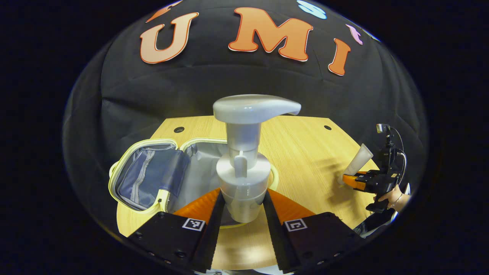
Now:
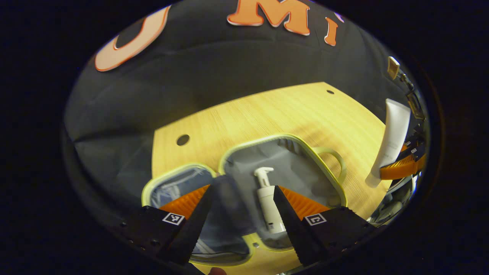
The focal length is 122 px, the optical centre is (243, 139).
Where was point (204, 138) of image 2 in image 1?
[192, 133]
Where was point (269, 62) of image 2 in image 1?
[264, 87]
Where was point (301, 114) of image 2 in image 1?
[283, 137]
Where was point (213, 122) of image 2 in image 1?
[207, 125]
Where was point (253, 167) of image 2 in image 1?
[210, 158]
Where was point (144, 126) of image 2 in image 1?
[159, 112]
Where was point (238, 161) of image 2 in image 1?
[200, 151]
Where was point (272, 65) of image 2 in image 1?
[266, 90]
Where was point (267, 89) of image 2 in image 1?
hidden
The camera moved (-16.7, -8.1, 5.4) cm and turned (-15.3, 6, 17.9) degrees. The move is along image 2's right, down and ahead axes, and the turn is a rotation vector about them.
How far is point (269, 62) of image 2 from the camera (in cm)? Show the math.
In image 1: (264, 87)
Lens distortion: too large to triangulate
Depth by eye ≈ 38.8 cm
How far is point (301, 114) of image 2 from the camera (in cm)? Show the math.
In image 1: (283, 137)
Lens distortion: too large to triangulate
Depth by eye ≈ 51.1 cm
